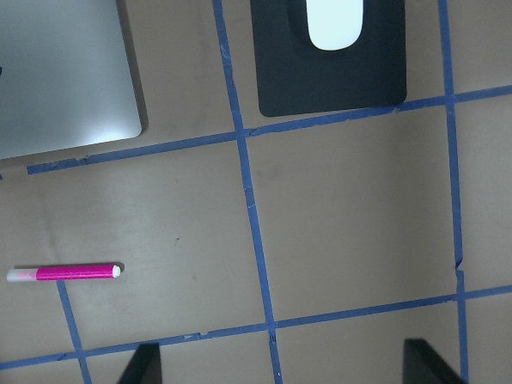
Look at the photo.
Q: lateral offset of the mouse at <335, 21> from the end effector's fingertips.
Maybe 7.6cm to the right.
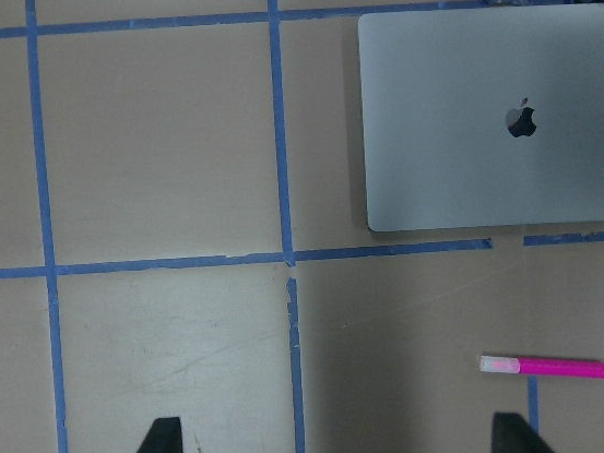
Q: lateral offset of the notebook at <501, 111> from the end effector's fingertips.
Maybe 18.9cm to the right.
